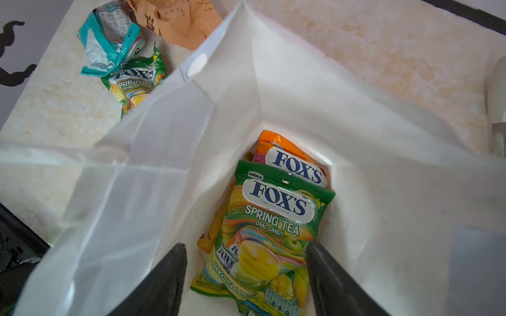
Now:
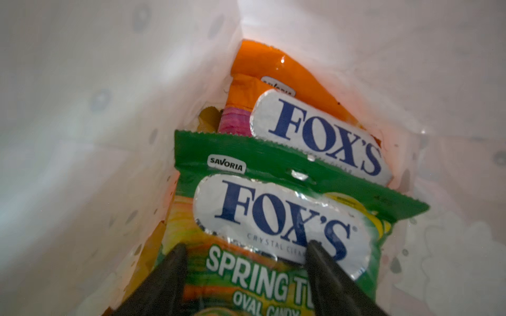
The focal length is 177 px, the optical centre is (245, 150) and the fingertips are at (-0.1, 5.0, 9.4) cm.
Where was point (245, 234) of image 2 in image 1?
[261, 201]
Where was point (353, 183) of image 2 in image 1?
[307, 185]
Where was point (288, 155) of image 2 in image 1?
[280, 173]
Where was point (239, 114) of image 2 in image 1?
[261, 155]
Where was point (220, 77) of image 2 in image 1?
[255, 142]
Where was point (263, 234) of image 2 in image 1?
[268, 201]
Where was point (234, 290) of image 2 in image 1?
[256, 220]
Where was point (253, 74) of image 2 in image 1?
[267, 141]
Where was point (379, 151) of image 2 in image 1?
[321, 173]
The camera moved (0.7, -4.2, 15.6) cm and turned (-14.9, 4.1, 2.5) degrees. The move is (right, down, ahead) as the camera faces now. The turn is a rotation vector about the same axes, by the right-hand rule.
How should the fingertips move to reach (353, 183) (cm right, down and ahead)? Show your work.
Match in image 1: (307, 185)
Lens distortion: small
Without the rotation = (307, 185) rotated by (14.9, -4.1, -2.5) degrees = (293, 136)
Disparity in x = 293 - 353 = -60 px
Pixels from centre = 293 - 245 = 48 px
Depth = (focal length * move right - pixels from centre * move ahead) / disparity = (177 * 0.7 - 48 * 15.6) / (-60) = (123.9 - 748.8) / (-60) = -624.9 / (-60) = 10.4 cm
Right of the camera = (x - centre x) * depth / focal length = (353 - 245) * 10.4 / 177 = 6.3 cm
Down from the camera = (y - centre y) * depth / focal length = (183 - 150) * 10.4 / 177 = 1.9 cm
Offset = (right, down, depth) - fingertips = (6.3, 1.9, 10.4) - (-0.1, 5.0, 9.4) = (6.4, -3.1, 1.0) cm
Would the fingertips close on that exact spot? no
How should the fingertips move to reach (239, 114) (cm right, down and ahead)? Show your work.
Match in image 1: (261, 155)
Lens distortion: small
Without the rotation = (261, 155) rotated by (14.9, -4.1, -2.5) degrees = (248, 108)
Disparity in x = 248 - 239 = 9 px, too small to triangulate
Estimated depth: about 10.5 cm
Right of the camera = (x - centre x) * depth / focal length = (239 - 245) * 10.5 / 177 = -0.4 cm
Down from the camera = (y - centre y) * depth / focal length = (114 - 150) * 10.5 / 177 = -2.1 cm
Offset = (right, down, depth) - fingertips = (-0.4, -2.1, 10.5) - (-0.1, 5.0, 9.4) = (-0.3, -7.1, 1.1) cm
Would the fingertips close on that exact spot? no
